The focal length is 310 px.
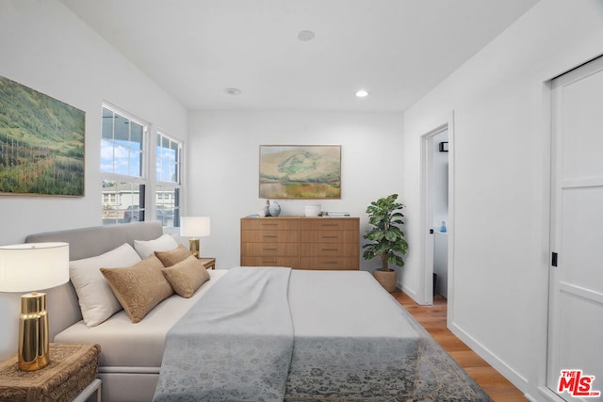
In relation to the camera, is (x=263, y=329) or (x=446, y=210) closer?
(x=263, y=329)

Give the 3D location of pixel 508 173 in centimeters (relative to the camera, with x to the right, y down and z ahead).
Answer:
(156, -21, 234)

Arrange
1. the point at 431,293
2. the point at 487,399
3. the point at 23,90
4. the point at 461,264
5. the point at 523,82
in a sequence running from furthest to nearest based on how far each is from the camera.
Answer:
1. the point at 431,293
2. the point at 461,264
3. the point at 523,82
4. the point at 23,90
5. the point at 487,399

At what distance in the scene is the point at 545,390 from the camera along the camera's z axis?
1.96m

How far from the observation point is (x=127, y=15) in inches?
88.7

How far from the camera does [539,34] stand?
80.4 inches

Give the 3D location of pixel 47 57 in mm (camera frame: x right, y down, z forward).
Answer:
(-1636, -923, 1995)

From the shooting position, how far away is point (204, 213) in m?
4.66

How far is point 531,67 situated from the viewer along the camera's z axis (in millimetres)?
2096

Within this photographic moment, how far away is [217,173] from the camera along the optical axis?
15.3ft

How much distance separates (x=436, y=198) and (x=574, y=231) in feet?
9.53

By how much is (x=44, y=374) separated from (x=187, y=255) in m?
1.44

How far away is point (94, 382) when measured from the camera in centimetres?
166

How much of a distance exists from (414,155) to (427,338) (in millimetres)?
3059

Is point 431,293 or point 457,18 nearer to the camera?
point 457,18

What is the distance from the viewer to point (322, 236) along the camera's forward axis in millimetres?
4266

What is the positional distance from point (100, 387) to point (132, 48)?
262 centimetres

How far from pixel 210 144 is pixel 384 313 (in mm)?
3664

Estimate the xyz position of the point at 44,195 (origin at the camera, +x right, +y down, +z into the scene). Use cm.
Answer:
(-163, -4, 197)

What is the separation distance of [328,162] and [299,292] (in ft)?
8.63

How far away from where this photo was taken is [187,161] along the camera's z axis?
4.64 m

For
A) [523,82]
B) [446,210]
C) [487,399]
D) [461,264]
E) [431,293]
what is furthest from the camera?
[446,210]

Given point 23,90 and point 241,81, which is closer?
point 23,90
